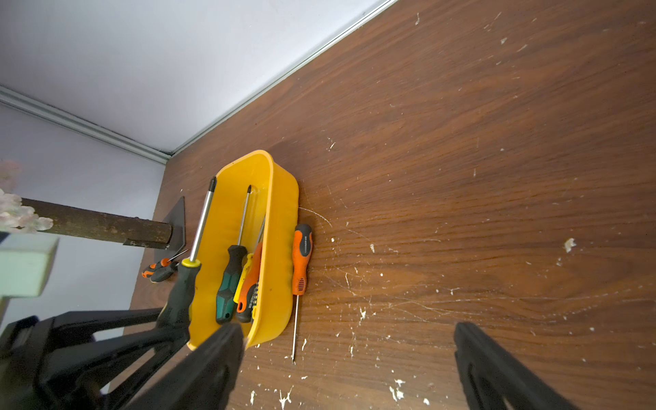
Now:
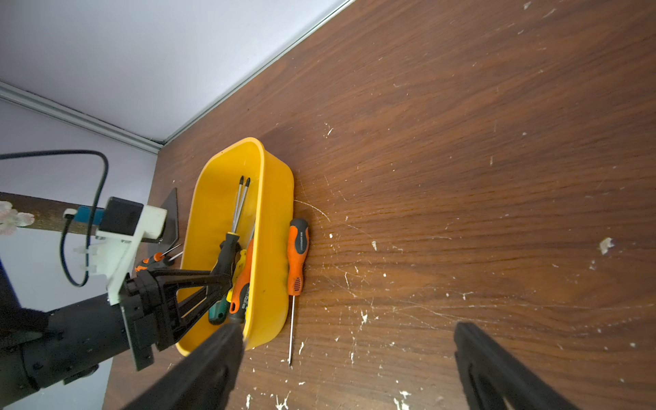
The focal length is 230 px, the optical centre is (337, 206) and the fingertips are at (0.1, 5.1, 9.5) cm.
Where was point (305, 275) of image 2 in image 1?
[309, 276]
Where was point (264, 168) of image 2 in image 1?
[273, 178]
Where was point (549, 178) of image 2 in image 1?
[522, 188]
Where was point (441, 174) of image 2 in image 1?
[432, 184]
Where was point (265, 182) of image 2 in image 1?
[274, 191]
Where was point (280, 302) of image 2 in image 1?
[285, 301]
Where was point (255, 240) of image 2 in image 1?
[263, 244]
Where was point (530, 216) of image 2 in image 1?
[507, 221]
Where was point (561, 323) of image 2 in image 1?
[534, 312]
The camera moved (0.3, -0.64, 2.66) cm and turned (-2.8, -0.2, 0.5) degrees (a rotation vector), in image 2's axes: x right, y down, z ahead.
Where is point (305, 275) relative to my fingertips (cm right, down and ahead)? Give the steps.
Same point in image 1: (309, 276)
Lens distortion: small
Corrected for the turn = (309, 276) rotated by (2.8, 0.2, -0.5) degrees = (311, 264)
Shift in y = 264 - 275 = -11 px
Pixels from centre = 264 - 206 = 58 px
Depth = (focal length * move down - pixels from centre * move ahead) / shift = (230 * (-0.64) - 58 * 2.66) / (-11) = (-147.2 - 154.28) / (-11) = -301.48 / (-11) = 27.4 cm
Right of the camera ≈ -3.8 cm
Down from the camera ≈ 7.7 cm
From the fingertips = (right, down, depth) - fingertips = (-3.8, 7.7, 27.4) - (0.1, 5.1, 9.5) = (-3.9, 2.6, 17.9) cm
Between the fingers? no
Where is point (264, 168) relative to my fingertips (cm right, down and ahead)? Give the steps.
Same point in image 1: (273, 178)
Lens distortion: small
Corrected for the turn = (273, 178) rotated by (2.8, 0.2, -0.5) degrees = (273, 167)
Shift in x = 273 - 264 = 9 px, too small to triangulate
Depth by eye ≈ 27.8 cm
Right of the camera ≈ -8.8 cm
Down from the camera ≈ -4.3 cm
From the fingertips = (right, down, depth) - fingertips = (-8.8, -4.3, 27.8) - (0.1, 5.1, 9.5) = (-8.9, -9.4, 18.3) cm
Between the fingers? no
